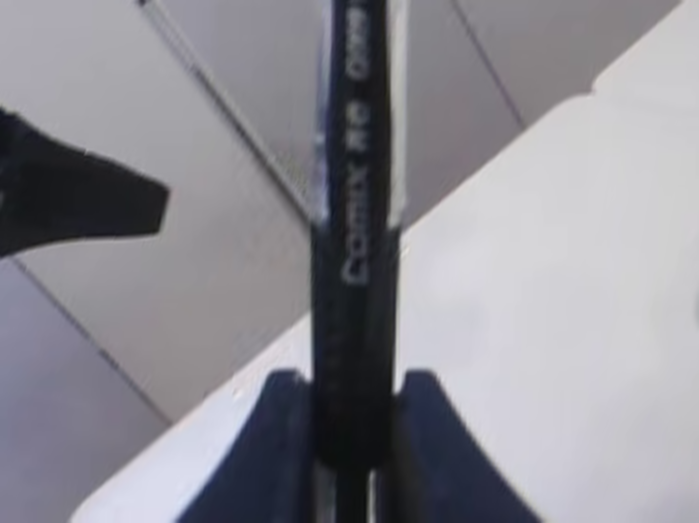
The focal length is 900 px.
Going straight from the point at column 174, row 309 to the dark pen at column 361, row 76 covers 137cm.
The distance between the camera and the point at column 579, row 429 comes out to 56cm.
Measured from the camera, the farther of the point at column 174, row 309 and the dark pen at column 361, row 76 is the point at column 174, row 309.
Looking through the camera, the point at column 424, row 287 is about 78cm away.
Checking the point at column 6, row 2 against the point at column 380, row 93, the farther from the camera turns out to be the point at column 6, row 2.
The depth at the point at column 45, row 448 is 142cm.
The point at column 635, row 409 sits 55cm from the camera.
